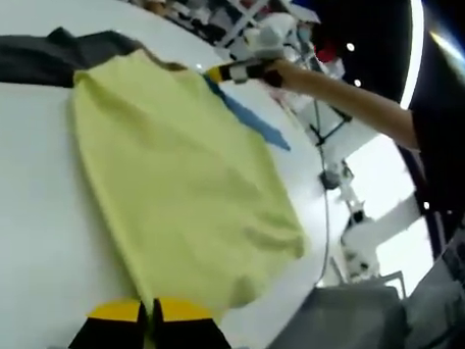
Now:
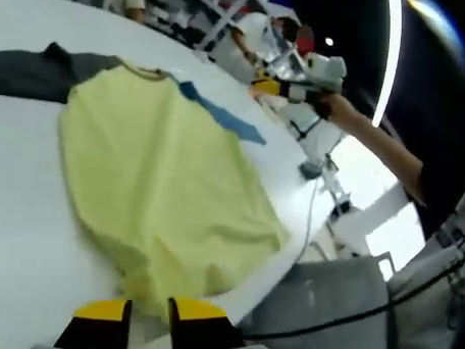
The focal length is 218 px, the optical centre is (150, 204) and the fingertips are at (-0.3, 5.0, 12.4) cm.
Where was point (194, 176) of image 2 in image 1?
[215, 172]
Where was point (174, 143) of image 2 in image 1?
[195, 135]
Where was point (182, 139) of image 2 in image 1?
[202, 132]
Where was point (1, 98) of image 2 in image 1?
[4, 85]
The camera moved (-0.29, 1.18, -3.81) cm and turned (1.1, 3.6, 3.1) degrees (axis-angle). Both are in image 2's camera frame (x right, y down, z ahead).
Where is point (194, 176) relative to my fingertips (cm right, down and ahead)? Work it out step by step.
Same point in image 1: (215, 172)
Lens distortion: small
Without the rotation = (215, 172) rotated by (-1.1, -3.6, -3.1) degrees = (199, 174)
Disparity in x = 199 - 194 = 5 px, too small to triangulate
Estimated depth ≈ 27.9 cm
Right of the camera = (x - centre x) * depth / focal length = (194 - 150) * 27.9 / 218 = 5.6 cm
Down from the camera = (y - centre y) * depth / focal length = (176 - 204) * 27.9 / 218 = -3.6 cm
Offset = (right, down, depth) - fingertips = (5.6, -3.6, 27.9) - (-0.3, 5.0, 12.4) = (5.9, -8.6, 15.5) cm
Would closing now pinch that exact spot? no
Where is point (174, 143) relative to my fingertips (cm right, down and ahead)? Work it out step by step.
Same point in image 1: (195, 135)
Lens distortion: small
Without the rotation = (195, 135) rotated by (-1.1, -3.6, -3.1) degrees = (177, 138)
Disparity in y = 138 - 143 = -5 px, too small to triangulate
Estimated depth ≈ 29.4 cm
Right of the camera ≈ 3.4 cm
Down from the camera ≈ -8.5 cm
Offset = (right, down, depth) - fingertips = (3.4, -8.5, 29.4) - (-0.3, 5.0, 12.4) = (3.7, -13.5, 17.0) cm
Would closing now pinch that exact spot? no
